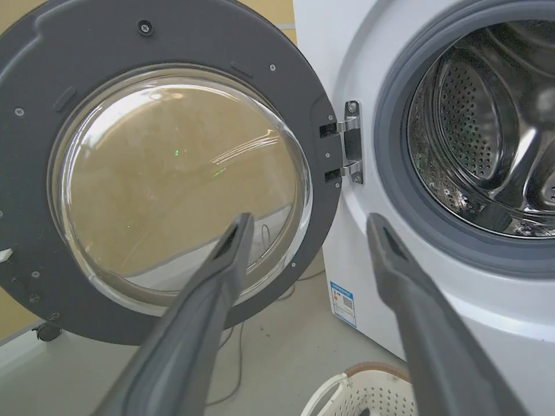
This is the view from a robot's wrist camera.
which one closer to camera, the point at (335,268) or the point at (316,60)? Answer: The point at (316,60).
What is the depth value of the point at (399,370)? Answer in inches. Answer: The camera is 17.2 inches from the point at (399,370).
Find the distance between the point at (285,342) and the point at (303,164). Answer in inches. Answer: roughly 20.9 inches
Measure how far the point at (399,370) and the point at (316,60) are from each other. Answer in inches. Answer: Looks like 20.5 inches.
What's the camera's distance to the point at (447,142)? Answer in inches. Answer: Maybe 27.8 inches.
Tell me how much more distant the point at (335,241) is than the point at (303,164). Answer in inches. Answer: My estimate is 8.3 inches.
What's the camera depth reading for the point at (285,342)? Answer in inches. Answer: 28.7 inches or so.
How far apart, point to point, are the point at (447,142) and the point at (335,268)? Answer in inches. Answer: Straight line: 17.7 inches.
